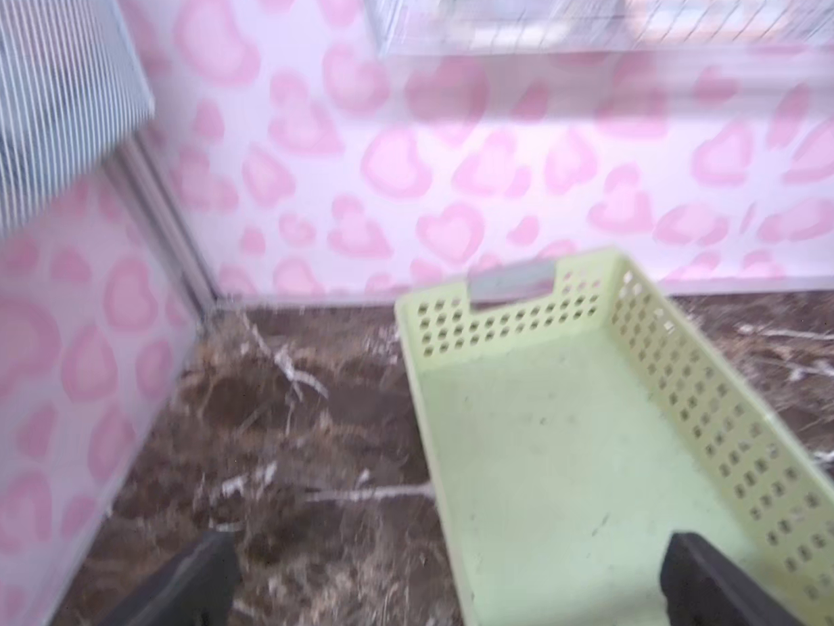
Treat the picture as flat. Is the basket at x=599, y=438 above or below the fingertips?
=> Above.
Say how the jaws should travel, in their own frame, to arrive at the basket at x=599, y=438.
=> Right 0.124 m, then down 0.173 m, then forward 0.218 m.
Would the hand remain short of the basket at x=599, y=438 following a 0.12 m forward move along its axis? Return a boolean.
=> True
